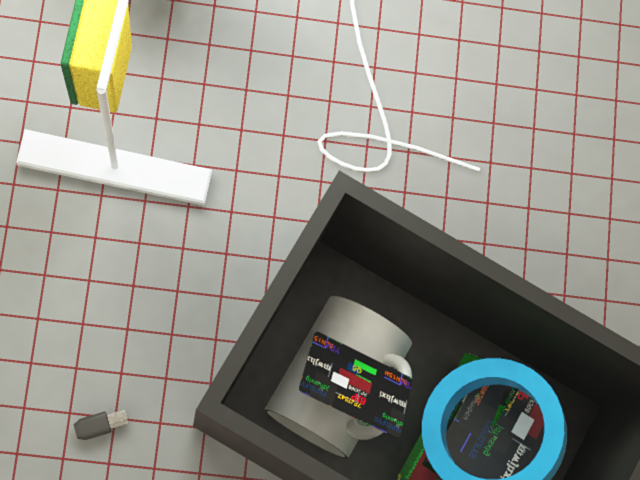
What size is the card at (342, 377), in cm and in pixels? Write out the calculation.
True size ≈ 8.5 cm
Opposite edges: (307, 360), (405, 409)
Apparent size = √((405 − 307)² + (409 − 360)²) = 110 px
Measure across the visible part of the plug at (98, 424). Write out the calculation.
True size ≈ 4.2 cm
Opposite edges: (75, 431), (126, 416)
Apparent size = √((126 − 75)² + (431 − 416)²) = 53 px
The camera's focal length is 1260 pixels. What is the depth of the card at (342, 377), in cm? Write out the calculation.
Distance from the camera = focal length × true size / apparent size = 1260 × 8.5 / 110 = 97.4 cm
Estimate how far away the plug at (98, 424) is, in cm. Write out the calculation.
Distance from the camera = focal length × true size / apparent size = 1260 × 4.2 / 53 = 99.8 cm
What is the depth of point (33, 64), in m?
1.083
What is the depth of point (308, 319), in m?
1.060
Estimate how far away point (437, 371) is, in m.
1.062
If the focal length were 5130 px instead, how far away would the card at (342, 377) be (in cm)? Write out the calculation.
Distance from the camera = focal length × true size / apparent size = 5130 × 8.5 / 110 = 396.4 cm
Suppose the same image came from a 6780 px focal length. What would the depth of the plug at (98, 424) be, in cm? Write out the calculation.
Distance from the camera = focal length × true size / apparent size = 6780 × 4.2 / 53 = 537.3 cm
